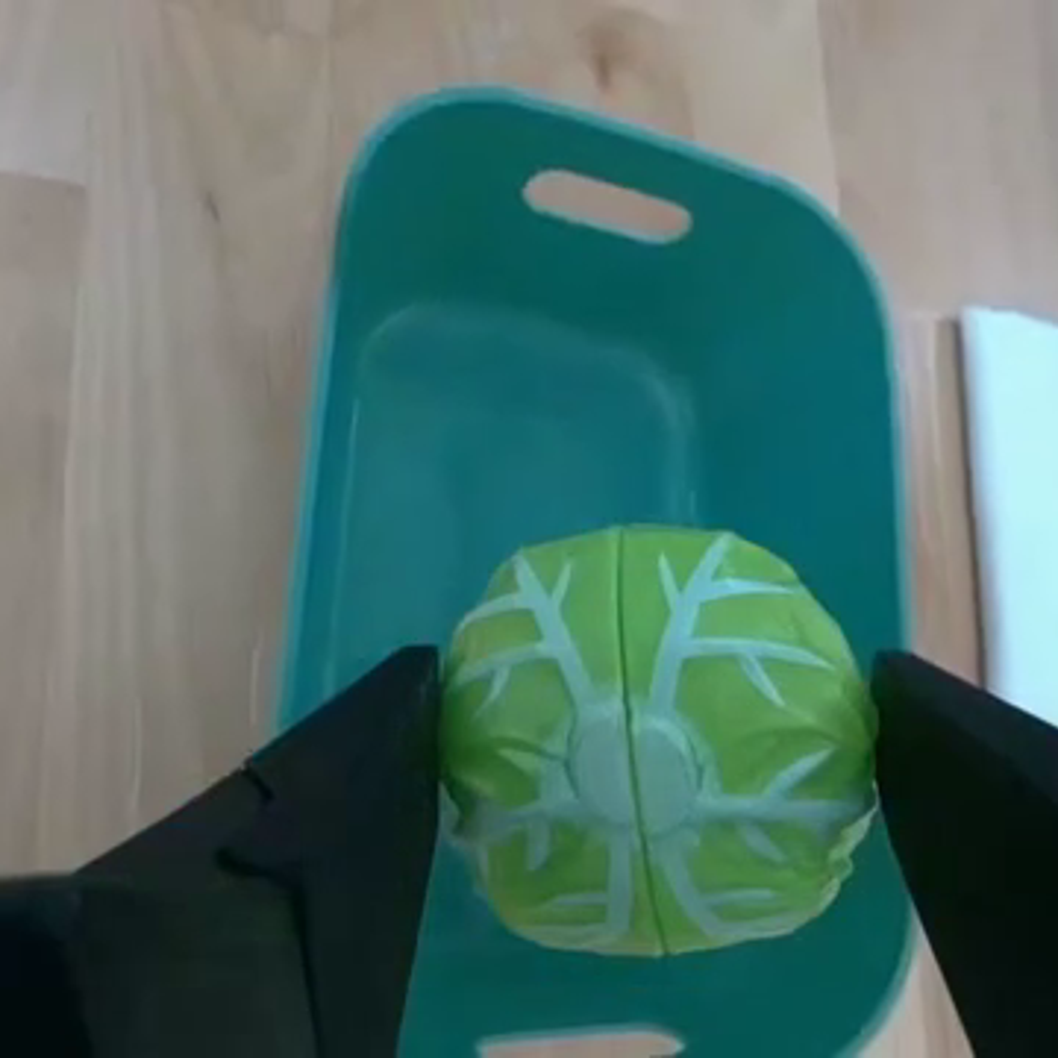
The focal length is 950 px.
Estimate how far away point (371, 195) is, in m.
0.15
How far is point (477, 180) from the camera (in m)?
0.17
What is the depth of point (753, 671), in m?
0.09
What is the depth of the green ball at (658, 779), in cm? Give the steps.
Actual size ≈ 4.1 cm
Edge pixels: (644, 526), (669, 952)
Size in pixels = √((669 - 644)² + (952 - 526)²) = 427 px
Depth = focal length × actual size / size in pixels = 950 × 4.1 / 427 = 9.1 cm
